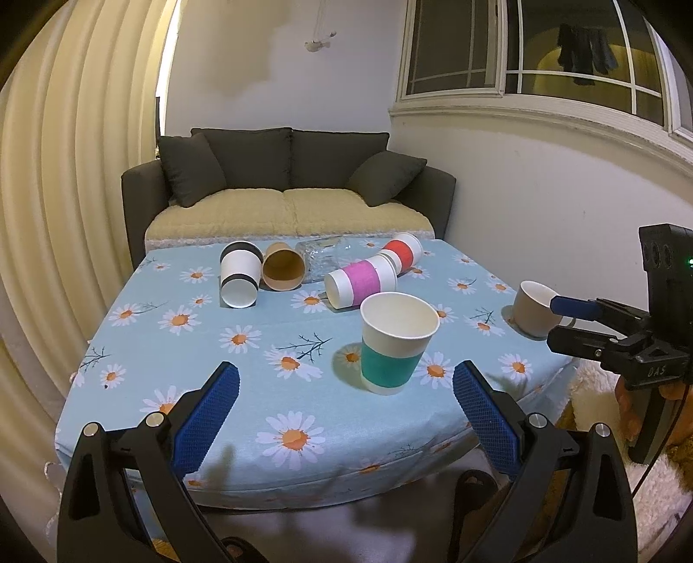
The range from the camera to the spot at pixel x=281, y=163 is 1243 mm.
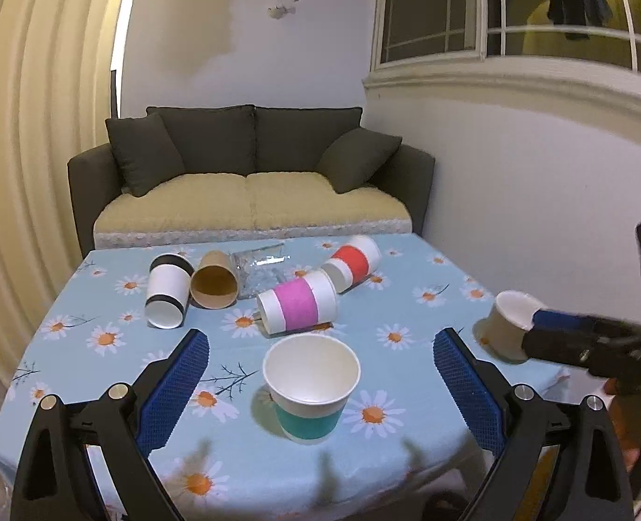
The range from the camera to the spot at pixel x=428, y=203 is 1073 mm.
